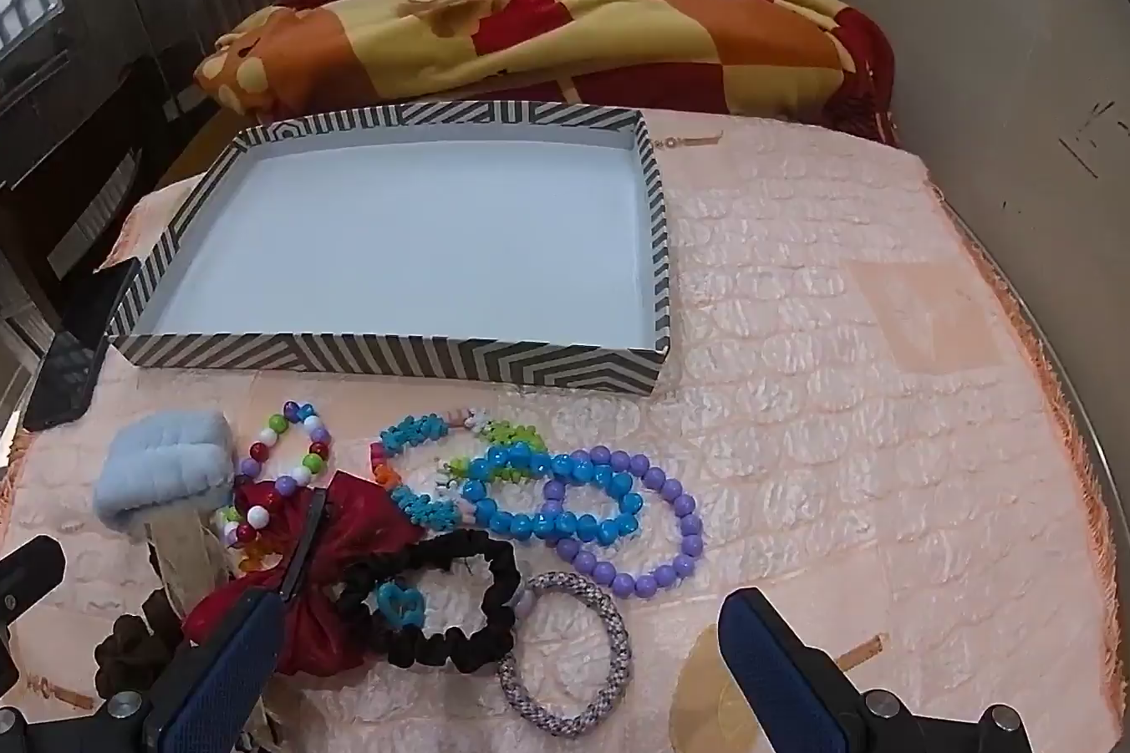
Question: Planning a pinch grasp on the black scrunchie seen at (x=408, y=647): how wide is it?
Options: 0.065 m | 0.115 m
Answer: 0.065 m

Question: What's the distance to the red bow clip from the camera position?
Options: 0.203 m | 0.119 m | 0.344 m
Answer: 0.203 m

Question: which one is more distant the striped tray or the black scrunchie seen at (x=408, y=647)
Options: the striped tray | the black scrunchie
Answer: the striped tray

